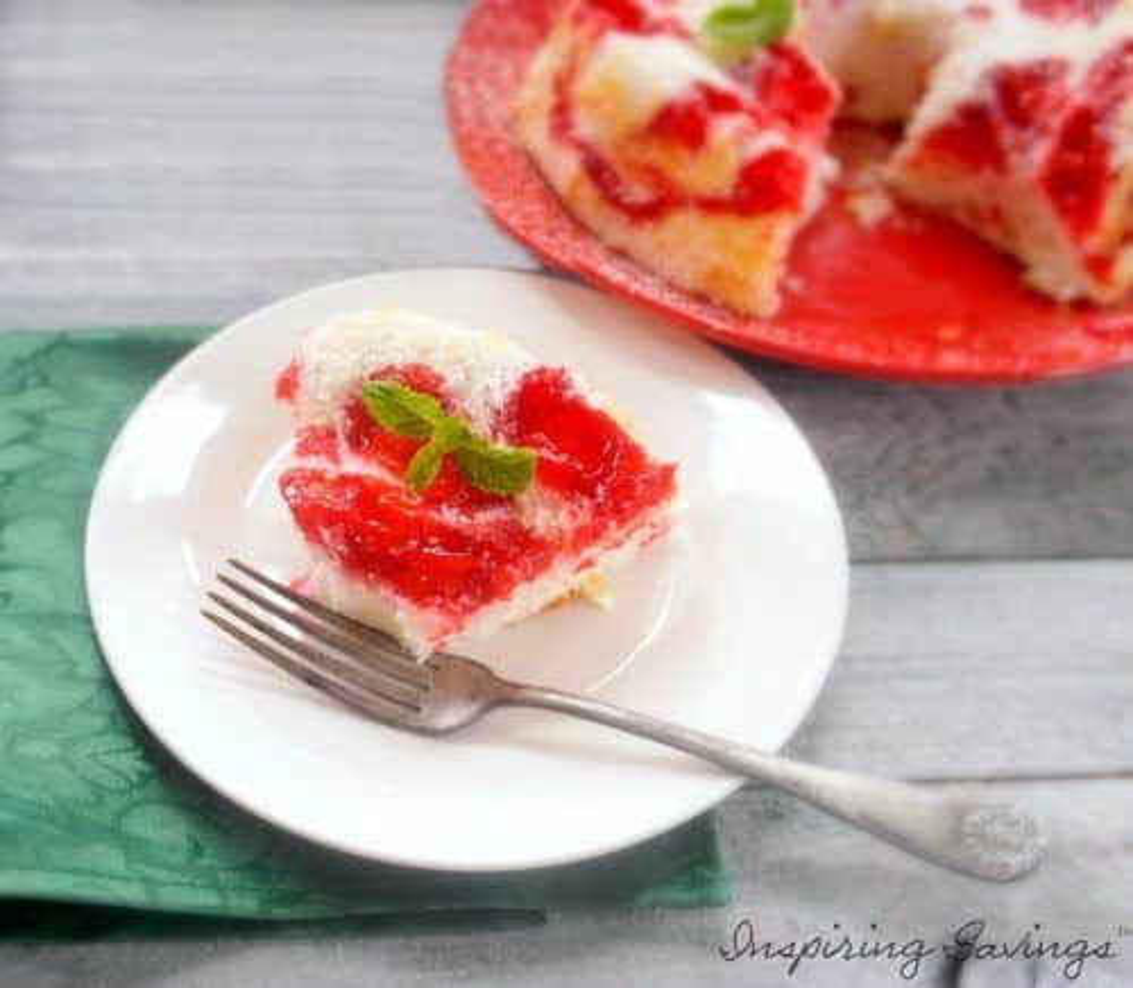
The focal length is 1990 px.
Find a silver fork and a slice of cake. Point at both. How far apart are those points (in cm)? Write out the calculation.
Silver fork: pixel (481, 690), depth ≈ 43.8 cm
Slice of cake: pixel (454, 477), depth ≈ 44.8 cm
Difference in the image plane ≈ 4.7 cm
Depth difference = 44.8 − 43.8 = 1.0 cm
Straight-line distance = √(difference in the image plane² + depth difference²) = √(4.7² + 1.0²) = 4.8 cm
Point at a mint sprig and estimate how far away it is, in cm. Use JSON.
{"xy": [447, 443], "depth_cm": 44.3}
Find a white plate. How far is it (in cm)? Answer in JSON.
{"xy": [515, 767], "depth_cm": 42.7}
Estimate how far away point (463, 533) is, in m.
0.443
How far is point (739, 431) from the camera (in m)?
0.495
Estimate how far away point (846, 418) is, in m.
0.543
